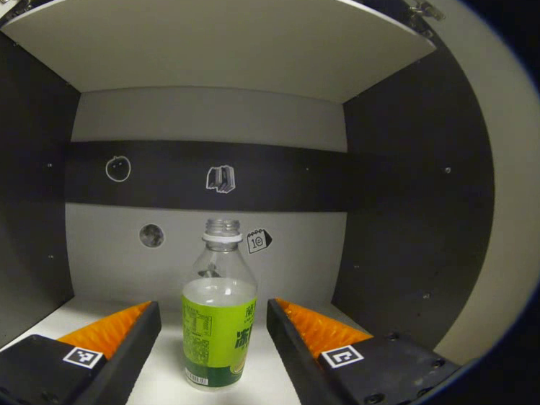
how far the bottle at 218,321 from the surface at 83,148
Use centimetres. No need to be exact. 34 centimeters
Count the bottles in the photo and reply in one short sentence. There is one bottle.
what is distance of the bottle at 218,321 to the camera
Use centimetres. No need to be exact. 15 centimeters
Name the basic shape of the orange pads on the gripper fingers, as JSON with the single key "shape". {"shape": "triangular"}
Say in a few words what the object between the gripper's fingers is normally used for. Holding a drink
